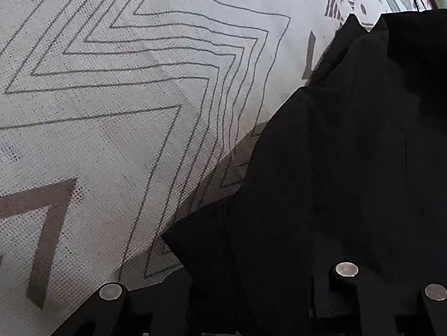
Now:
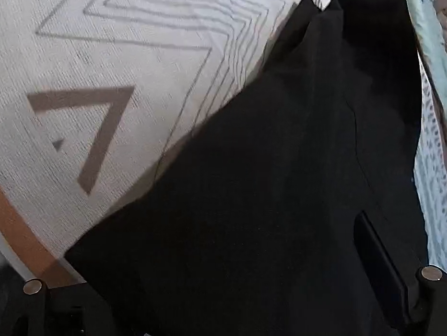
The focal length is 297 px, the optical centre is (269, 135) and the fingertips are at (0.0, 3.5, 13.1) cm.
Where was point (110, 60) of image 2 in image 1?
[42, 149]
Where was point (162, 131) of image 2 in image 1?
[121, 227]
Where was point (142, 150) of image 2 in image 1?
[98, 254]
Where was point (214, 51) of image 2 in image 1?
[185, 106]
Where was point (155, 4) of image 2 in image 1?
[100, 58]
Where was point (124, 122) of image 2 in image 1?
[68, 226]
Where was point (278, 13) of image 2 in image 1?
[282, 33]
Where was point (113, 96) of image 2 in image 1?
[51, 196]
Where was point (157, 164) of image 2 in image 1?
[119, 266]
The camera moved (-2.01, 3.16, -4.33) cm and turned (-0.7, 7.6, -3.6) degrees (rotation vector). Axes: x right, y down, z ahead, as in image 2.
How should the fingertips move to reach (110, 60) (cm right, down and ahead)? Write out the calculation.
In image 1: (42, 149)
Lens distortion: too large to triangulate
Depth by eye ≈ 11.4 cm
Right of the camera ≈ -7.0 cm
Down from the camera ≈ -3.3 cm
Offset = (right, down, depth) - fingertips = (-7.0, -3.3, 11.4) - (0.0, 3.5, 13.1) = (-7.0, -6.8, -1.7) cm
Between the fingers? no
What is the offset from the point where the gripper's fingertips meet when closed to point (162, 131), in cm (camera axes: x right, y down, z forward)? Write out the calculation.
In image 1: (121, 227)
Lens distortion: too large to triangulate
Depth by eye ≈ 13.3 cm
Right of the camera ≈ -5.0 cm
Down from the camera ≈ -0.2 cm
Offset = (right, down, depth) - fingertips = (-5.0, -0.2, 13.3) - (0.0, 3.5, 13.1) = (-5.0, -3.7, 0.2) cm
Between the fingers? no
